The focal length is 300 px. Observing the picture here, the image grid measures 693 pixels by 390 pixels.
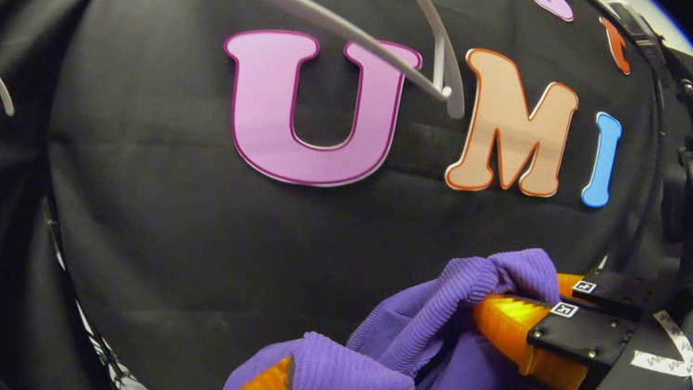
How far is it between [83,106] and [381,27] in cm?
53.0

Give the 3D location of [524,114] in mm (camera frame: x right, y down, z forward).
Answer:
(349, -185, 489)

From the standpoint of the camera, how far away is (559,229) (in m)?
0.598

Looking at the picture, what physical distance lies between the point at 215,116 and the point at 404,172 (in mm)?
322

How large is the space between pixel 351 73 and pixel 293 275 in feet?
1.320

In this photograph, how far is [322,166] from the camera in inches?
18.32

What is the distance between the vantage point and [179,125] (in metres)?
0.411

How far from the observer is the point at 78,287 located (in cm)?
36.9

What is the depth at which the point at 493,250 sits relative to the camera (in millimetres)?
573

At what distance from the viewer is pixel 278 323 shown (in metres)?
0.509

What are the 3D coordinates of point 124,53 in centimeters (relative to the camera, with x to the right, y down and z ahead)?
(-36.3, -29.7, 35.5)

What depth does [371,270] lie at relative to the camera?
0.526 m

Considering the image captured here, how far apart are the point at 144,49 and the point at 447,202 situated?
61.6 centimetres

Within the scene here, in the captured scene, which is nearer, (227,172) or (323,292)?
(227,172)

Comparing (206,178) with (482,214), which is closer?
(206,178)

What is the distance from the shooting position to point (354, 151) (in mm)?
471

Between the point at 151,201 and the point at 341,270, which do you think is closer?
the point at 151,201

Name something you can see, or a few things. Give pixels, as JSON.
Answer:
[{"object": "purple garment", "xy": [399, 352]}]
